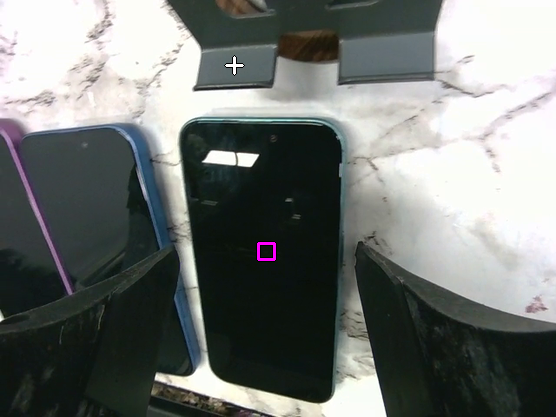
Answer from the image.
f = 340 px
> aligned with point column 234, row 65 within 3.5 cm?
no
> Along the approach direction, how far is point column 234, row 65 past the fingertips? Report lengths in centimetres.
1.7
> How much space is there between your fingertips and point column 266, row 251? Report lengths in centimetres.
0.4
